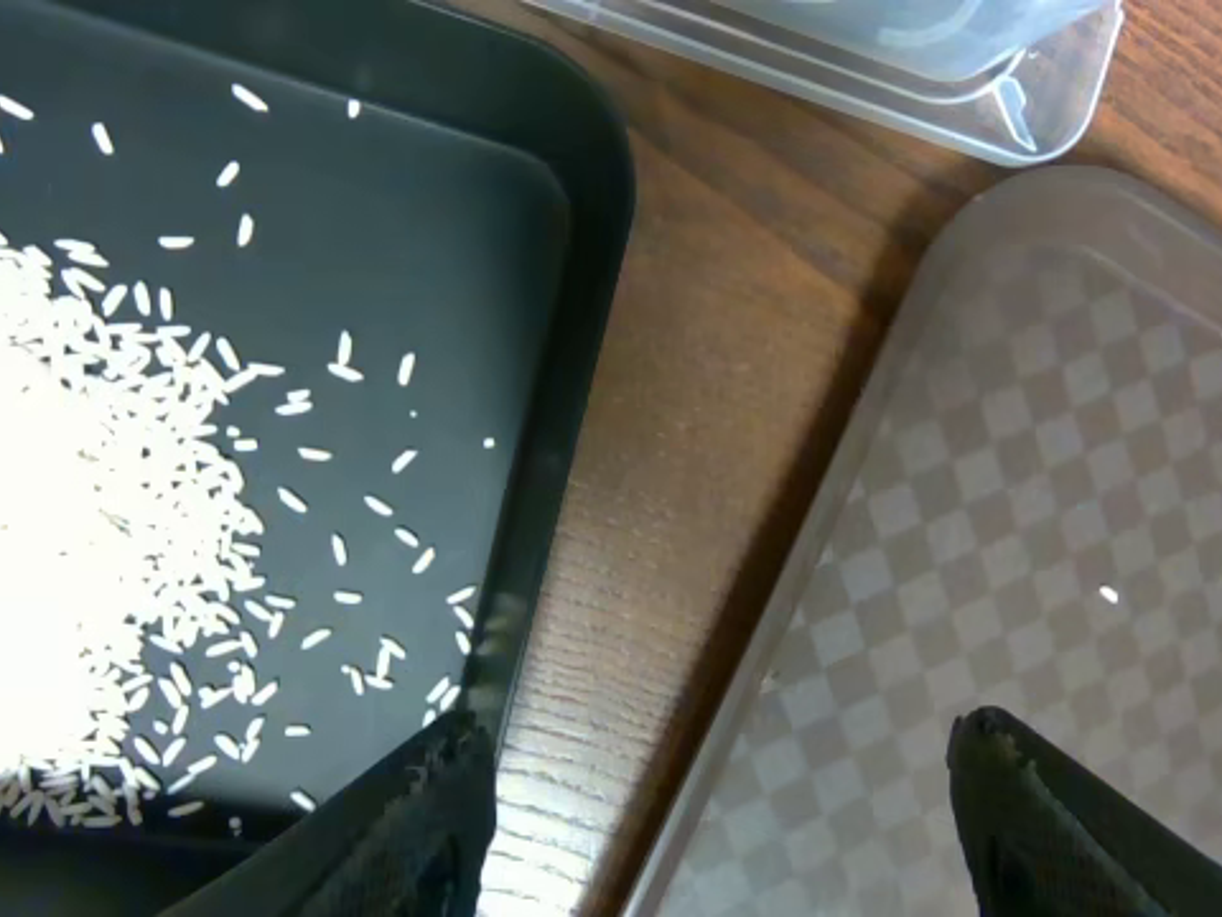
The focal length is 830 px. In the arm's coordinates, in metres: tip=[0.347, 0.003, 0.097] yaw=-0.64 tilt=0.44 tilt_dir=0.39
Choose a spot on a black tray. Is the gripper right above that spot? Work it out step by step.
Black tray: pixel (441, 207)
Going straight down, the gripper lands at: (607, 560)
Offset right in the image: about -0.037 m
Offset up in the image: about 0.080 m
Image right, in the arm's axes = (cos(yaw), sin(yaw)) = (cos(-0.64), sin(-0.64)) = (0.802, -0.597)
Image up, in the arm's axes = (-sin(yaw), cos(yaw)) = (0.597, 0.802)
Move = offset right * image right + offset up * image up = -0.037 * (0.802, -0.597) + 0.080 * (0.597, 0.802) = (0.018, 0.086) m
New position = tip + move = (0.347, 0.003) + (0.018, 0.086) = (0.365, 0.089) m
Length of the move = sqrt(0.018^2 + 0.086^2) = 0.088 m
Lined up (within 0.02 m)? 0.088 >= 0.02, so no
